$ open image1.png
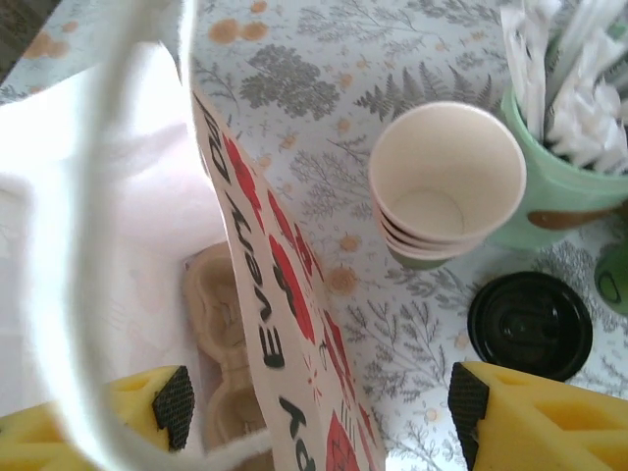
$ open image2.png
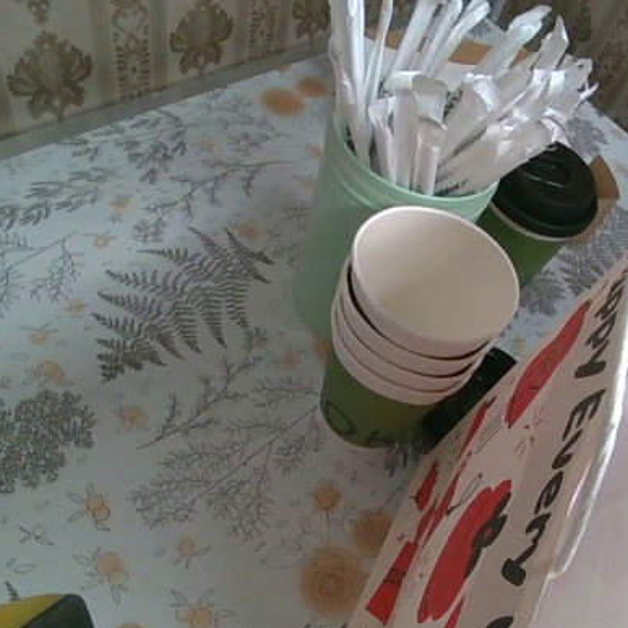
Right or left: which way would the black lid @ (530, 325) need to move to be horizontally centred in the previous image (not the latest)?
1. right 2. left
2
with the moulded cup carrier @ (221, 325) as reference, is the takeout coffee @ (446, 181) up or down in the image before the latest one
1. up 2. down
1
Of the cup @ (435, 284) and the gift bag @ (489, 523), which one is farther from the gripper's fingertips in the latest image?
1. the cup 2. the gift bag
1
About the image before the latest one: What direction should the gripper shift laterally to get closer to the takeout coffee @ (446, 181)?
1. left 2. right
2
